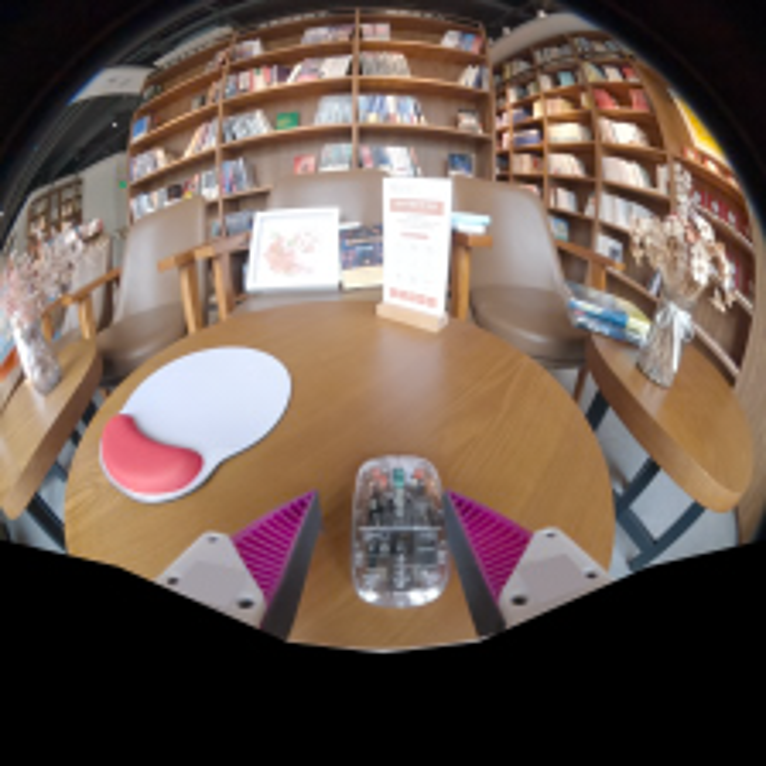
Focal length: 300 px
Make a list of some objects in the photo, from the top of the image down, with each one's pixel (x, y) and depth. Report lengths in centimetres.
1. book: [456, 162], 156.5 cm
2. book: [306, 165], 162.8 cm
3. brown leather chair: [357, 196], 90.9 cm
4. white menu sign: [415, 210], 36.1 cm
5. white picture frame: [288, 247], 87.3 cm
6. book: [360, 247], 88.7 cm
7. brown leather chair: [518, 288], 96.5 cm
8. book: [620, 312], 44.9 cm
9. brown leather chair: [152, 316], 80.3 cm
10. white mouse pad: [196, 412], 27.7 cm

